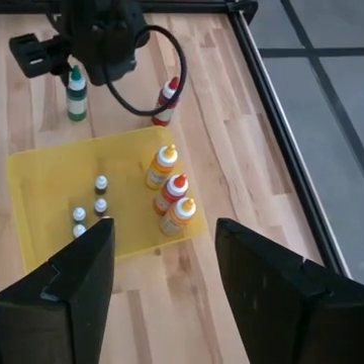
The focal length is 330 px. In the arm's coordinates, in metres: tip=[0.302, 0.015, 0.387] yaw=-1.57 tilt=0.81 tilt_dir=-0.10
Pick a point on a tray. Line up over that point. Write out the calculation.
Tray: pixel (52, 192)
Where the gripper would land: (119, 312)
Offset right in the picture ≈ -0.113 m
Offset up in the picture ≈ 0.178 m
Picture right, in the arm's axes = (cos(yaw), sin(yaw)) = (cos(-1.57), sin(-1.57)) = (0.001, -1.000)
Picture up, in the arm's axes = (-sin(yaw), cos(yaw)) = (1.000, 0.001)
Move = offset right * picture right + offset up * picture up = -0.113 * (0.001, -1.000) + 0.178 * (1.000, 0.001) = (0.178, 0.113) m
Target = tip + move = (0.302, 0.015) + (0.178, 0.113) = (0.480, 0.128) m
Distance to move = sqrt(0.178^2 + 0.113^2) = 0.211 m
Lined up already (within 0.02 m)? 0.211 >= 0.02, so no
